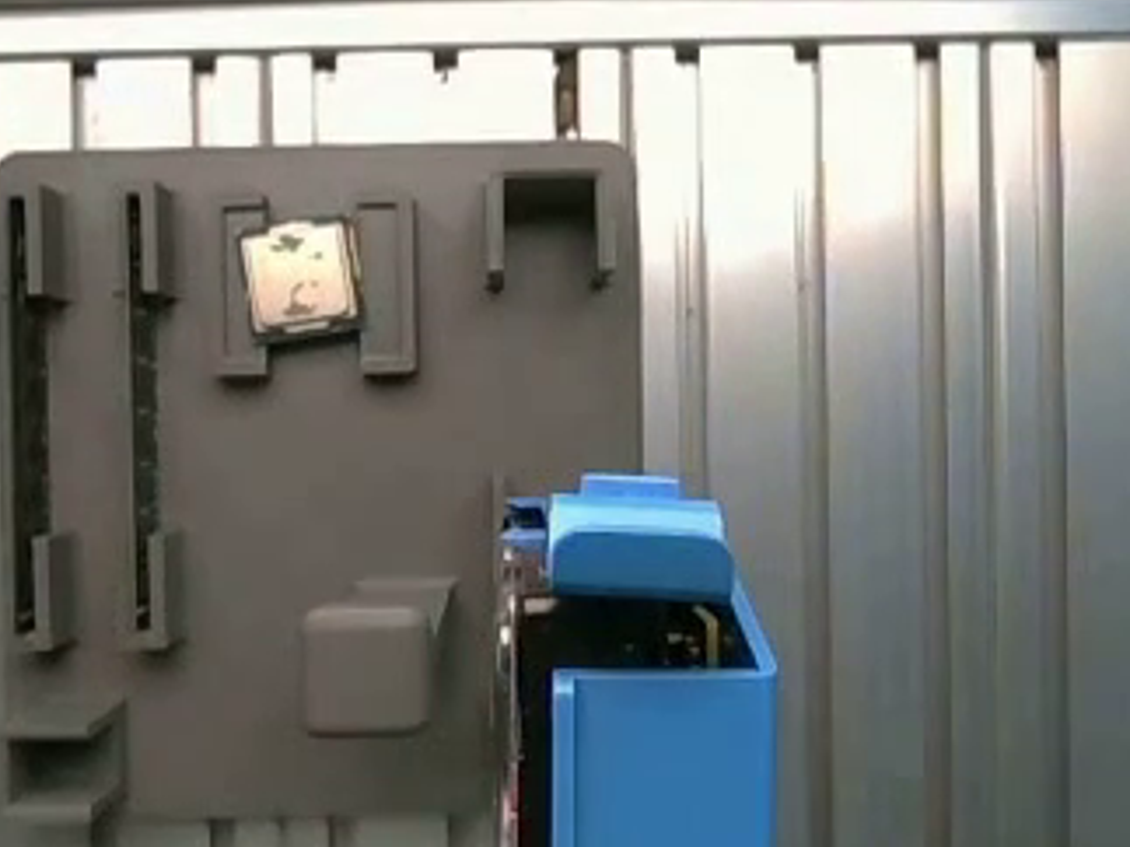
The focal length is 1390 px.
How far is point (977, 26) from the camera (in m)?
0.46
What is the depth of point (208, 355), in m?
0.45
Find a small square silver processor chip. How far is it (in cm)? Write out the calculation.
Pixel: (302, 267)
Opposite edges: (295, 221), (308, 332)
Size in the image = √((308 − 295)² + (332 − 221)²) = 112 px
Real size ≈ 3.5 cm
Depth = focal length × real size ÷ size in the image = 1390 × 3.5 ÷ 112 = 43.4 cm
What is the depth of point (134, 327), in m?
0.43
